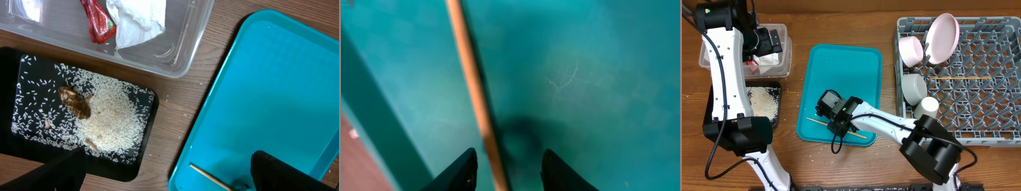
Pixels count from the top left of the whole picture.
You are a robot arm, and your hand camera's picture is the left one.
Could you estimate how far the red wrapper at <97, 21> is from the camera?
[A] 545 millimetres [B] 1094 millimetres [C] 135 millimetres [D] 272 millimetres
[D] 272 millimetres
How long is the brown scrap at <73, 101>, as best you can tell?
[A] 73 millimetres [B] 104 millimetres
[A] 73 millimetres
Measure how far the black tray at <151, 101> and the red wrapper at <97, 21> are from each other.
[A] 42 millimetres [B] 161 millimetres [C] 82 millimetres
[B] 161 millimetres
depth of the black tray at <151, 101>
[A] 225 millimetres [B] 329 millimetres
[B] 329 millimetres
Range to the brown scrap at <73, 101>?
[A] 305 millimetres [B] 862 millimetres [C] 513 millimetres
[A] 305 millimetres
